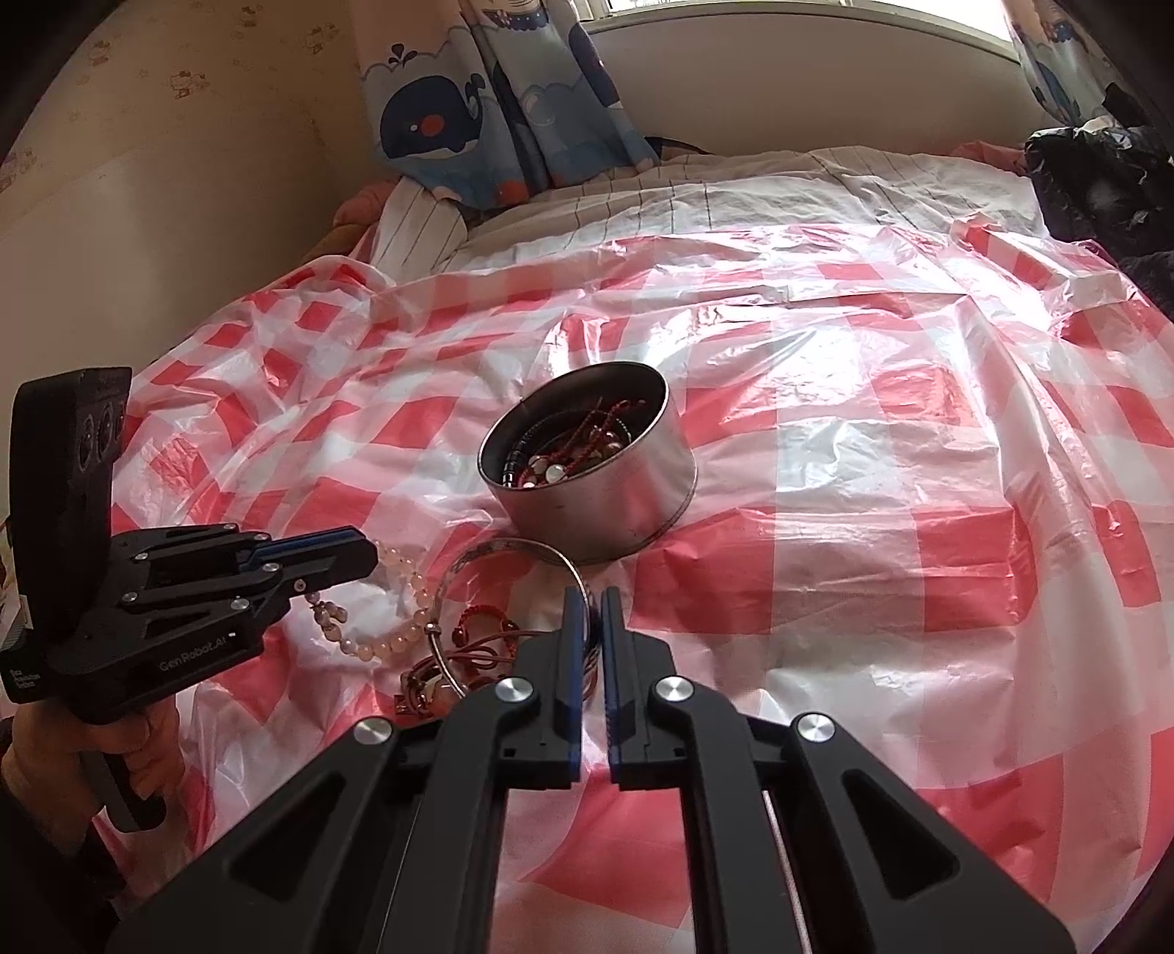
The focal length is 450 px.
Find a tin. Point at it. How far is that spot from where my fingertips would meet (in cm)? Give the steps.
Where the fingertips would meet: pixel (592, 617), depth ~ 12.9 cm
Tin: pixel (624, 500), depth ~ 17.7 cm
Forward = object depth - fingertip depth = 17.7 - 12.9 = 4.8 cm
Right of the fingertips ~ 1.3 cm
Down from the fingertips ~ -3.3 cm
Distance = sqrt(forward**2 + right**2 + down**2) = sqrt(4.8**2 + 1.3**2 + (-3.3)**2) = 6.0 cm
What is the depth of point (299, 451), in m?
0.322
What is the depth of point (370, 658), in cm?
18.1
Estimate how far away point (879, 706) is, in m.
0.107
